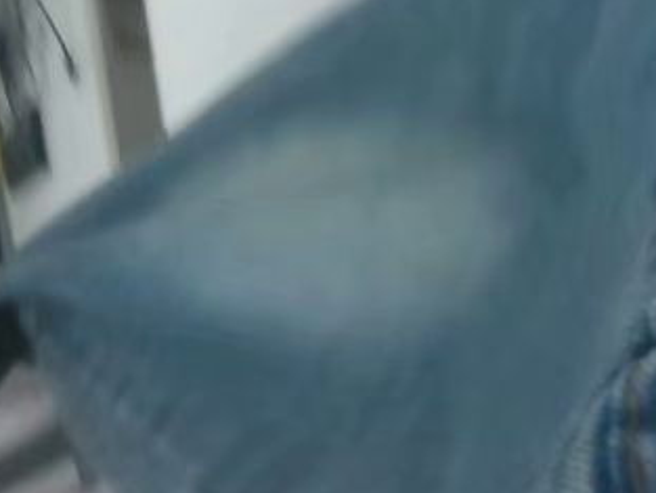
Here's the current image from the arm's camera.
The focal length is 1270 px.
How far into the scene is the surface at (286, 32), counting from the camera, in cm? roughly 70.2 cm
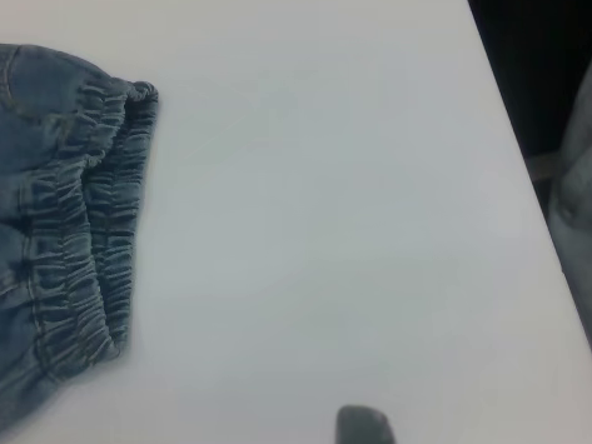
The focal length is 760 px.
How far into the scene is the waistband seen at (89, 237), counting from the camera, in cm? roughly 48.1 cm
